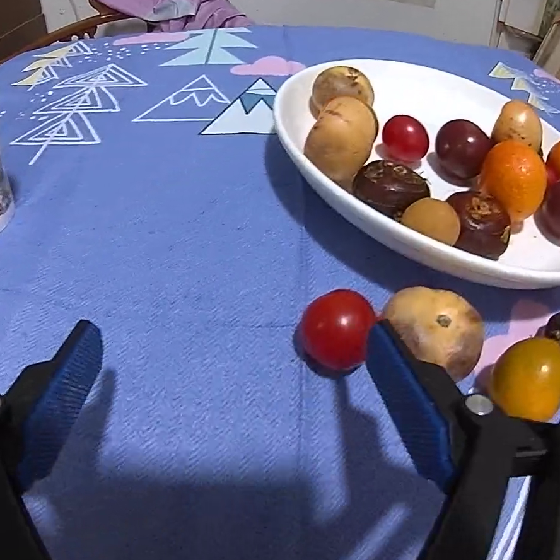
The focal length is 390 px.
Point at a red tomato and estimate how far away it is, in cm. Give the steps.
Position in the image: (338, 320)
Edge pixels: (325, 367), (346, 289)
Apparent size = √((346 − 325)² + (367 − 289)²) = 81 px
Real size ≈ 3.0 cm
Depth = focal length × real size ÷ apparent size = 390 × 3.0 ÷ 81 = 14.4 cm
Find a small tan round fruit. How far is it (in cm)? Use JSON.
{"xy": [429, 217], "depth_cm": 15.8}
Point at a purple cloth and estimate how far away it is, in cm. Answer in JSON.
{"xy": [177, 0], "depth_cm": 86.9}
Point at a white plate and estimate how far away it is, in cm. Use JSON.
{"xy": [436, 98], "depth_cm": 30.0}
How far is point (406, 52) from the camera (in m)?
0.426
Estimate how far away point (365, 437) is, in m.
0.123
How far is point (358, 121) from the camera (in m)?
0.181
